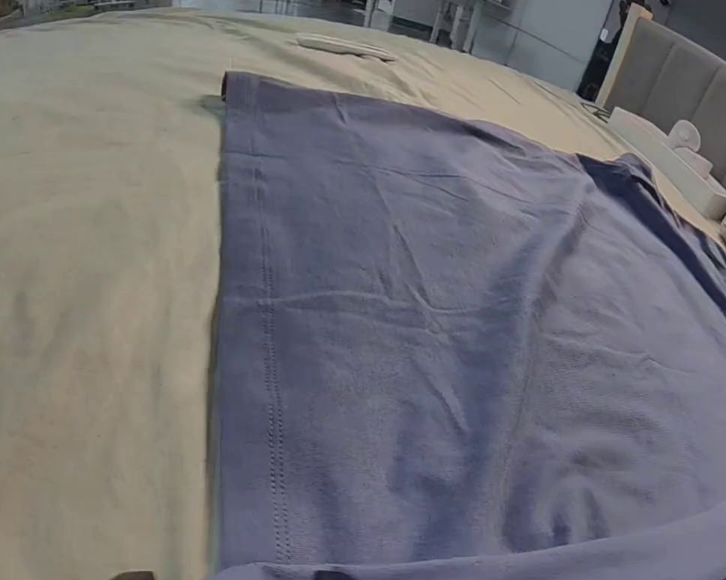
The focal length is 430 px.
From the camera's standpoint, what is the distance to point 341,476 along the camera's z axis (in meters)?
0.13

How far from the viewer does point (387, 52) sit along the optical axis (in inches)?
26.17

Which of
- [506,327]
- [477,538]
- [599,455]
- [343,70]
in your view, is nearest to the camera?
[477,538]

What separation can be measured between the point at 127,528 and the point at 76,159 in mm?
239

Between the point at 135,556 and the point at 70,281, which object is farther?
the point at 70,281

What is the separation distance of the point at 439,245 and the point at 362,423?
128 mm

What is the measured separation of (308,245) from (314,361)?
0.07m

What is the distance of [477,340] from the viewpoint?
192 mm

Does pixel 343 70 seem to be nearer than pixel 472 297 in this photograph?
No

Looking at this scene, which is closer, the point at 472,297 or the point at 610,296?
the point at 472,297

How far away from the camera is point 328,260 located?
20.2cm

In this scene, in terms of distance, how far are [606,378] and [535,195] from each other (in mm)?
193

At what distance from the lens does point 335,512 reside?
0.391ft

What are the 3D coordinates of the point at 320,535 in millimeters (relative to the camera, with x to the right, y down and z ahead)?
(-10, 73, 113)

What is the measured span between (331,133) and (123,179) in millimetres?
159

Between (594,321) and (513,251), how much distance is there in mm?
65

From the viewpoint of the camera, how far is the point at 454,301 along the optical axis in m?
0.21

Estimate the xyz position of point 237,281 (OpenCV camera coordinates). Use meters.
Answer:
(-0.053, -0.005, 0.177)

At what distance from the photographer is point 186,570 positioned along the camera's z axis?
9.3cm

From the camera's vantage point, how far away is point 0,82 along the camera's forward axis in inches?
13.84

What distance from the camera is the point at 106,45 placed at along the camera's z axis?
0.48 metres

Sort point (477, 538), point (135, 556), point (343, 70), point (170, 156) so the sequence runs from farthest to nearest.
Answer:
point (343, 70)
point (170, 156)
point (477, 538)
point (135, 556)

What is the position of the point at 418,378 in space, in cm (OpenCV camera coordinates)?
(2.3, 3.4, 16.6)
